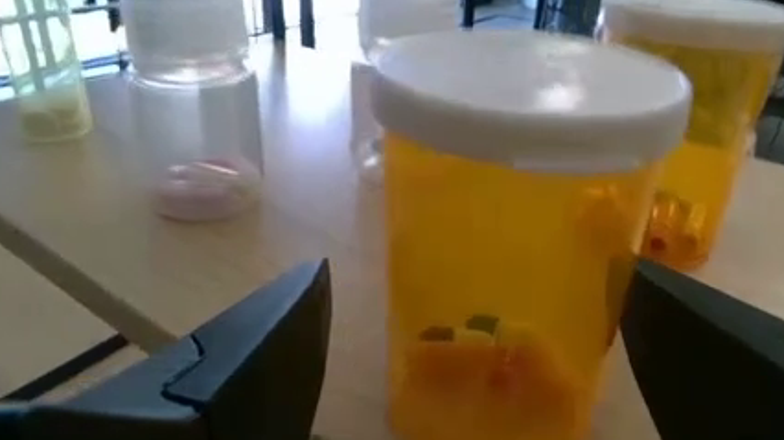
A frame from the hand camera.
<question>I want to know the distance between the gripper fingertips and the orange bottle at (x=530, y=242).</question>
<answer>3.4 centimeters.</answer>
